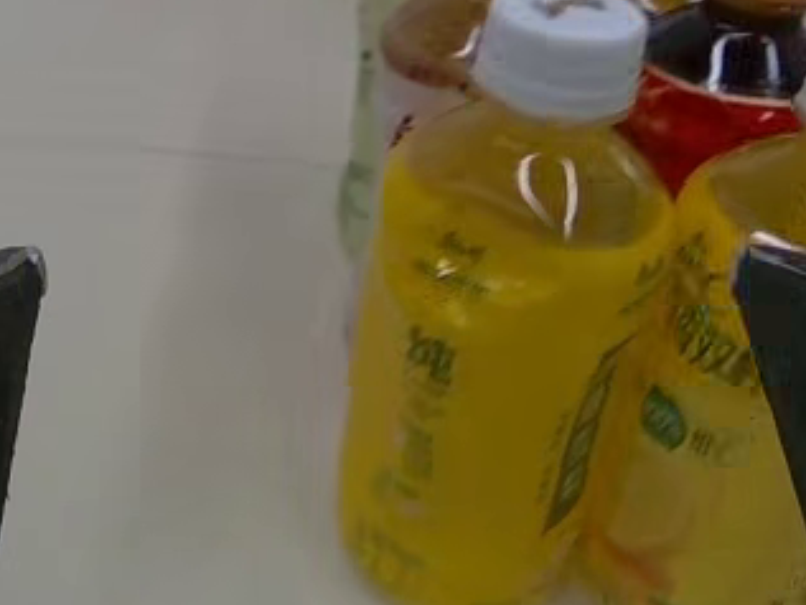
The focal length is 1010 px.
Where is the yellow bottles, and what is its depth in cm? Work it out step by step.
Position in the image: (509, 308)
Opposite edges: (365, 274), (639, 328)
Size in pixels = √((639 - 365)² + (328 - 274)²) = 279 px
True size ≈ 5.8 cm
Depth = focal length · true size / size in pixels = 1010 · 5.8 / 279 = 21.0 cm
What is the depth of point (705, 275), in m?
0.198
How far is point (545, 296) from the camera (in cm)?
19.3
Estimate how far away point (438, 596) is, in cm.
24.0
